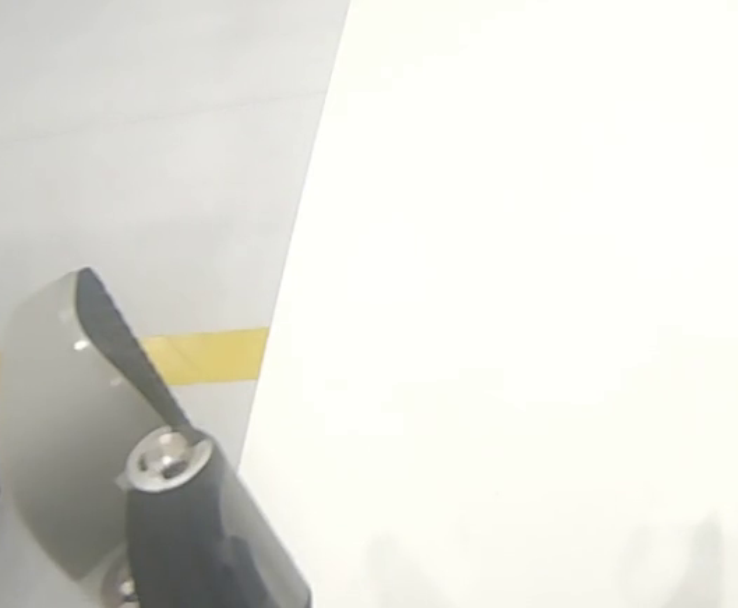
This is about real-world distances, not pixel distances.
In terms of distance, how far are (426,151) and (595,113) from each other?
10.4 cm

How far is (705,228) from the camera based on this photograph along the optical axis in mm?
305

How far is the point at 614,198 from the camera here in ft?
1.103

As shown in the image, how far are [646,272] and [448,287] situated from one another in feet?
0.329

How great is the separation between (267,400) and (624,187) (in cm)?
21.2

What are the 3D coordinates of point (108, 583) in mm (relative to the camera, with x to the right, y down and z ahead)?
(-32, 35, 95)

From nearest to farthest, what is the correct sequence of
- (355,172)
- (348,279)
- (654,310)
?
(654,310) < (348,279) < (355,172)

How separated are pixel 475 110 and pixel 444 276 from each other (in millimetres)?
126

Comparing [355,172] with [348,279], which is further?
[355,172]

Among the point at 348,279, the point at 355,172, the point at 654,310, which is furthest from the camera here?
the point at 355,172

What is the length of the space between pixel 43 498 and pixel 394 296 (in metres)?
0.264

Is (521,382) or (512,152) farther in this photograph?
(512,152)

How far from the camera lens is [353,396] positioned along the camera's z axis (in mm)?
330

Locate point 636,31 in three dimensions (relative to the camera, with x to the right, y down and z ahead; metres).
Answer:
(0.169, -0.178, 0.401)

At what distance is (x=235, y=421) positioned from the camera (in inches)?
45.61

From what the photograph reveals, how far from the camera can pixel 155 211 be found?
1548 millimetres

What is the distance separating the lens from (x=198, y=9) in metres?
2.014

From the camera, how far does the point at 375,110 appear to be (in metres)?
0.442

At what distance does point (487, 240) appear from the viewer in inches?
13.84

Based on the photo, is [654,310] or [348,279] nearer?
[654,310]

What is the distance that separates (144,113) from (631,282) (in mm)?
1686

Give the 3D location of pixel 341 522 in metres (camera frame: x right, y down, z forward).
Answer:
(-0.011, 0.093, 0.298)

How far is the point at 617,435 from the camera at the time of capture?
27.0 centimetres
